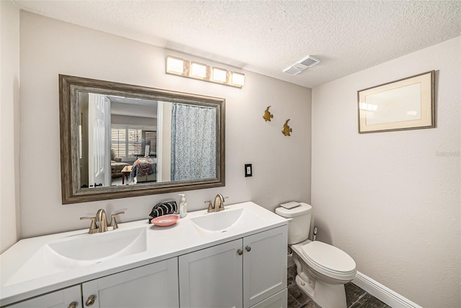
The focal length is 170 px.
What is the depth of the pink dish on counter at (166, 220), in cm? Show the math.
Opposite edges: (151, 223), (179, 216)
Real span ~ 21.0 cm
Span in the image = sqrt((179 - 151)**2 + (223 - 216)**2) = 29 px
Distance from the camera = focal length * real span / span in the image = 170 * 21.0 / 29 = 123.1 cm
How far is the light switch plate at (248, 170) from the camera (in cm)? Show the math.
Opposite edges: (248, 163), (248, 177)
Real span ~ 14.2 cm
Span in the image = 177 - 163 = 14 px
Distance from the camera = focal length * real span / span in the image = 170 * 14.2 / 14 = 172.4 cm
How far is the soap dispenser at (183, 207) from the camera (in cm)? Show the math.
Opposite edges: (182, 193), (182, 218)
Real span ~ 20.3 cm
Span in the image = 218 - 193 = 25 px
Distance from the camera = focal length * real span / span in the image = 170 * 20.3 / 25 = 138.0 cm
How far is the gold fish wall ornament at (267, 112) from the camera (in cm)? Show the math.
Opposite edges: (269, 105), (268, 121)
Real span ~ 18.1 cm
Span in the image = sqrt((269 - 268)**2 + (121 - 105)**2) = 16 px
Distance from the camera = focal length * real span / span in the image = 170 * 18.1 / 16 = 192.3 cm
